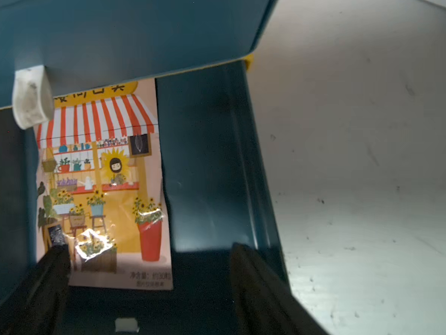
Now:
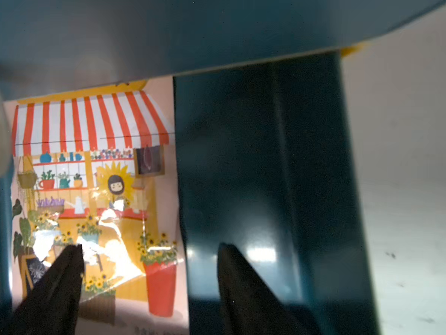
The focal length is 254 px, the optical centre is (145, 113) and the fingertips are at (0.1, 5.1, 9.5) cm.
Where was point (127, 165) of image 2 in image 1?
[124, 149]
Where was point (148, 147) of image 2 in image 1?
[138, 135]
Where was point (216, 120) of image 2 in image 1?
[188, 113]
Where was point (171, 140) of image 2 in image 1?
[155, 129]
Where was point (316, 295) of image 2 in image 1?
[266, 242]
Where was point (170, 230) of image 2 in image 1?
[156, 195]
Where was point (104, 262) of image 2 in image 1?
[107, 225]
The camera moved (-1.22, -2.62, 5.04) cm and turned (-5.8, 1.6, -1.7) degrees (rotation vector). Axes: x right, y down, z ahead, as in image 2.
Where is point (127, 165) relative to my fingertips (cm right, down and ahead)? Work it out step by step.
In image 1: (124, 149)
Lens distortion: small
With the camera's turn undone = (124, 149) rotated by (5.8, -1.6, 1.7) degrees = (116, 122)
Disparity in y = 122 - 165 = -43 px
Pixels from centre = 122 - 113 = 9 px
Depth = (focal length * move down - pixels from centre * move ahead) / disparity = (254 * (-2.62) - 9 * 5.04) / (-43) = (-665.48 - 45.36) / (-43) = -710.84 / (-43) = 16.5 cm
Right of the camera: about -1.1 cm
Down from the camera: about 3.1 cm
From the fingertips = (right, down, depth) - fingertips = (-1.1, 3.1, 16.5) - (0.1, 5.1, 9.5) = (-1.2, -2.0, 7.0) cm
Between the fingers? no
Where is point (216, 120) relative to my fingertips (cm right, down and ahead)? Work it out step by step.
In image 1: (188, 113)
Lens distortion: small
With the camera's turn undone = (188, 113) rotated by (5.8, -1.6, 1.7) degrees = (181, 88)
Disparity in x = 181 - 216 = -35 px
Pixels from centre = 181 - 145 = 36 px
Depth = (focal length * move right - pixels from centre * move ahead) / disparity = (254 * (-1.22) - 36 * 5.04) / (-35) = (-309.88 - 181.44) / (-35) = -491.32 / (-35) = 14.0 cm
Right of the camera = (x - centre x) * depth / focal length = (216 - 145) * 14.0 / 254 = 3.9 cm
Down from the camera = (y - centre y) * depth / focal length = (120 - 113) * 14.0 / 254 = 0.4 cm
From the fingertips = (right, down, depth) - fingertips = (3.9, 0.4, 14.0) - (0.1, 5.1, 9.5) = (3.8, -4.7, 4.5) cm
Between the fingers? no
